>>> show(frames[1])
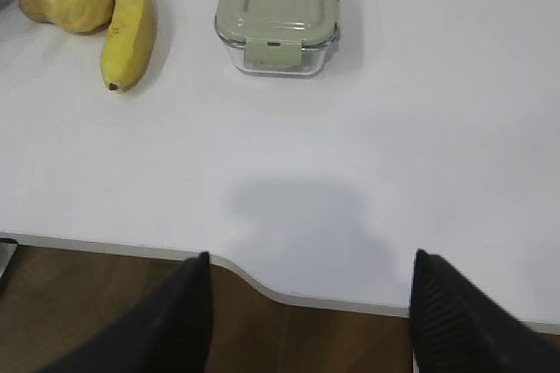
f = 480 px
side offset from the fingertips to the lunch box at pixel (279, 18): Left: 1.9 cm
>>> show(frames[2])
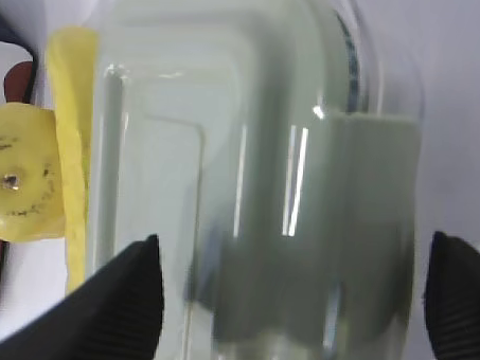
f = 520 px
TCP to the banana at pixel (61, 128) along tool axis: 11.9 cm
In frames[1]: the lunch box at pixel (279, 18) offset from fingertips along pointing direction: 30.8 cm
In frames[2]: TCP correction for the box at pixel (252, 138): Left: 0.7 cm; up: 3.6 cm
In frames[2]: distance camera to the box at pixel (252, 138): 9.8 cm
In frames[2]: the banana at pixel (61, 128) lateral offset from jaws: Left: 9.9 cm
